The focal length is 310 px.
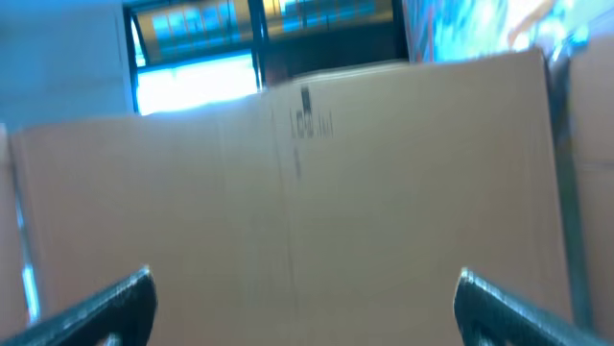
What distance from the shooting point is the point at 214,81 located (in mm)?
2919

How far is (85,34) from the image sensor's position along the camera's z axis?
2933 millimetres

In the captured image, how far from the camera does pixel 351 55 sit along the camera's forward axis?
2.699 metres

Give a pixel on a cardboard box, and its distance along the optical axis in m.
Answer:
(307, 173), 0.813 m

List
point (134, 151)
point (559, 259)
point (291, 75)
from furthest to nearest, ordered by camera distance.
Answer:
1. point (291, 75)
2. point (134, 151)
3. point (559, 259)

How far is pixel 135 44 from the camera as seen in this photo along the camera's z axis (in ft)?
9.753

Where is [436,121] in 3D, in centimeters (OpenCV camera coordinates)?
(32.8, -12.4, 76.8)

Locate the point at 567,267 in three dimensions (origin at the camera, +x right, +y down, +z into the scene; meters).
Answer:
(0.626, 0.228, 0.733)

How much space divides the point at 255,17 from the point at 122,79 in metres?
1.377

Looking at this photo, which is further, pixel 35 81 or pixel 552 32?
pixel 35 81

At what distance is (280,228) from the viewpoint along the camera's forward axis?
828 millimetres

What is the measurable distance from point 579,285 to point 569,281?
0.038 m

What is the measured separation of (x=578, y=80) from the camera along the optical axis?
0.726 m

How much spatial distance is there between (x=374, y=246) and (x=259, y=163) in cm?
36.8

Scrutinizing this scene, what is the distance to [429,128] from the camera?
0.771 meters

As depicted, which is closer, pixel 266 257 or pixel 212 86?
pixel 266 257

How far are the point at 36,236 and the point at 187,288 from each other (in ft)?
1.658

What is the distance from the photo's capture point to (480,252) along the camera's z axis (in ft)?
2.486
